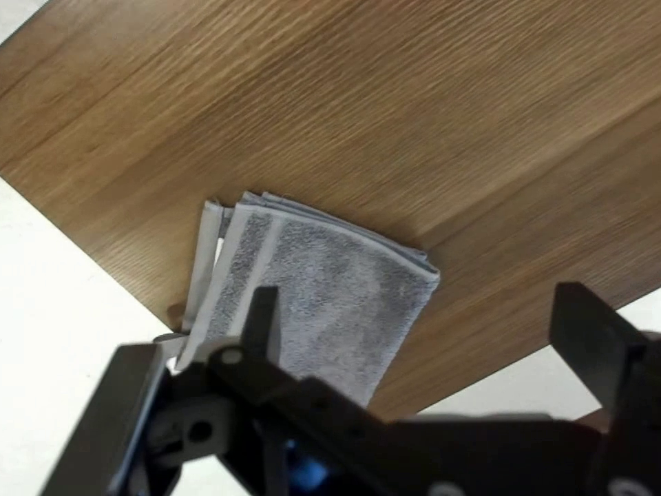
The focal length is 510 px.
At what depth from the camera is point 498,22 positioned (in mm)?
322

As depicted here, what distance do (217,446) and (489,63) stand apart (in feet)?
1.000

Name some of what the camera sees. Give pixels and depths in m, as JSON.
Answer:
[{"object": "towel", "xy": [332, 297], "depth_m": 0.389}]

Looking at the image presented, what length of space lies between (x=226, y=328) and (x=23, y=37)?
0.240m

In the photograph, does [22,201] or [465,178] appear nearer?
[465,178]

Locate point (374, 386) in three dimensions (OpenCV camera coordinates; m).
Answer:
(0.037, 0.115, 0.418)

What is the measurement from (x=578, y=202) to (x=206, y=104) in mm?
281

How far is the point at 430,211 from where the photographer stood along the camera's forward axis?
38.3 cm

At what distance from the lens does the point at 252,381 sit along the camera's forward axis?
10.5 centimetres

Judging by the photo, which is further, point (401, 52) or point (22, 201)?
point (22, 201)

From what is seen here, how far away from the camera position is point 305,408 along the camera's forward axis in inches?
3.52

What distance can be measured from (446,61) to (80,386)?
130.7cm

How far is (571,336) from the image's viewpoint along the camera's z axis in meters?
0.150

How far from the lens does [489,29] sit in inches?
12.75

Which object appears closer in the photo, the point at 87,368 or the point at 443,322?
the point at 443,322

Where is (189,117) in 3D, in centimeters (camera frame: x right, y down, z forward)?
(-9.6, -8.9, 34.6)

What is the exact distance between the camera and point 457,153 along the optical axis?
0.362 m

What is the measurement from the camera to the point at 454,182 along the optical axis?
1.221ft
